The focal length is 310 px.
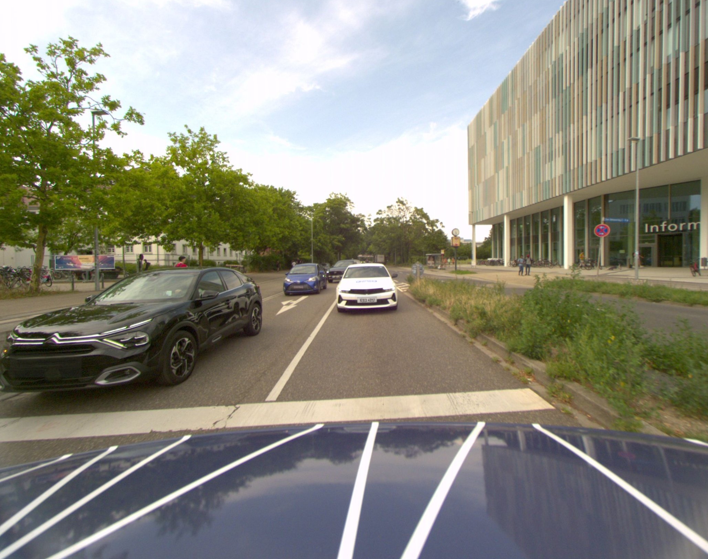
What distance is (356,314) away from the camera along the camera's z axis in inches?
379

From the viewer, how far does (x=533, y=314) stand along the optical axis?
15.5 ft

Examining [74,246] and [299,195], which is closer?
[74,246]

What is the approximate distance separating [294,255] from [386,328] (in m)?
60.2

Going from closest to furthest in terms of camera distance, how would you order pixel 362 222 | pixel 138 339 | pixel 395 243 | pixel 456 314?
pixel 138 339 < pixel 456 314 < pixel 362 222 < pixel 395 243

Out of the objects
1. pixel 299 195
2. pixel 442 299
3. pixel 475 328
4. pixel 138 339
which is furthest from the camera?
pixel 299 195

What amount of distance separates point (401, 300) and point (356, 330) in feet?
18.7

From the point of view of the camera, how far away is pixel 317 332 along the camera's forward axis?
24.4 ft

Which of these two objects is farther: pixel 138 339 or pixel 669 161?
pixel 669 161

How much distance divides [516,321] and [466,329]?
2.74ft

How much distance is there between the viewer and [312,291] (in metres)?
14.8

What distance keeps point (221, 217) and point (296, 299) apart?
1636 cm

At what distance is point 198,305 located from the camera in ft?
15.7

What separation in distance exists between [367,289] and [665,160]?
2590cm

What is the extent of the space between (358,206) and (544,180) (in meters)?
35.9

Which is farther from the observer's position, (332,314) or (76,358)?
(332,314)

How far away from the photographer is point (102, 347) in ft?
11.9

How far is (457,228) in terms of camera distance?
1455 inches

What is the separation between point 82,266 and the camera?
77.8 feet

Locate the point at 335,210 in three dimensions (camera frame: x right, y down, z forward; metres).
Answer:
(-3.68, -14.35, 64.72)

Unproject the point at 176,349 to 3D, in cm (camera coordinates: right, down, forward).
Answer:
(-228, 90, 429)

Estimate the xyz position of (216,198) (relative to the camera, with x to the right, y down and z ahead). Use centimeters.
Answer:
(-1258, -755, 2975)

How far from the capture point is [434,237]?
241 feet
